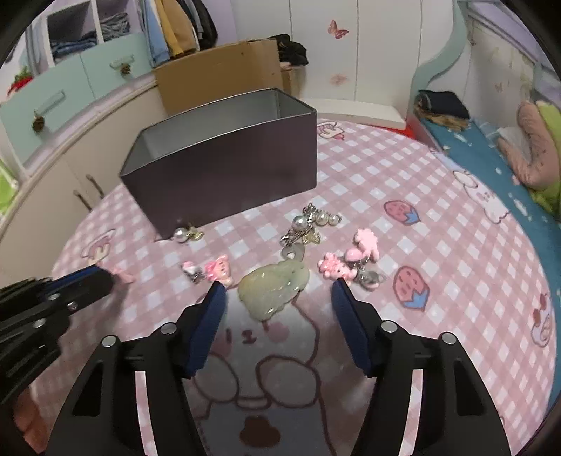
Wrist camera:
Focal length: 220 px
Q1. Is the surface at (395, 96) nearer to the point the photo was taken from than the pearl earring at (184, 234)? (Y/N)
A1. N.

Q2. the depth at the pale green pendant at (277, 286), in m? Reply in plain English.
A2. The distance between the lens and the pale green pendant at (277, 286) is 0.123 m.

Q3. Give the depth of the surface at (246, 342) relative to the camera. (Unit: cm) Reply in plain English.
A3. The surface at (246, 342) is at a depth of 11.1 cm.

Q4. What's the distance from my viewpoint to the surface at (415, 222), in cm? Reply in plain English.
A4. The surface at (415, 222) appears at a camera distance of 14.7 cm.

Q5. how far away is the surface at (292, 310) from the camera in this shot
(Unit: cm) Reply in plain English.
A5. The camera sees the surface at (292, 310) at a depth of 12.0 cm.

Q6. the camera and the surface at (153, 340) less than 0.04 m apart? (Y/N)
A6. N.

